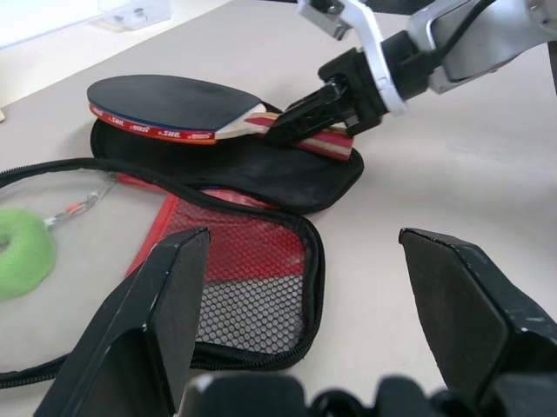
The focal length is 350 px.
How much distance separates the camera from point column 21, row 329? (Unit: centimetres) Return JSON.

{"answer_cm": 20.0}

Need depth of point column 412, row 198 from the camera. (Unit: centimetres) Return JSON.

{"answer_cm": 26.5}

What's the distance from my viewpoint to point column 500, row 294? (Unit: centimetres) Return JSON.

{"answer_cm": 6.4}

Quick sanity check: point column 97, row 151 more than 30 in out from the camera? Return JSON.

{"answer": false}

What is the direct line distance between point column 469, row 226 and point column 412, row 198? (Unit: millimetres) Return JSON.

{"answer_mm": 44}

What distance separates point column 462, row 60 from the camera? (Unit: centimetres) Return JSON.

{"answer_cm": 22.8}

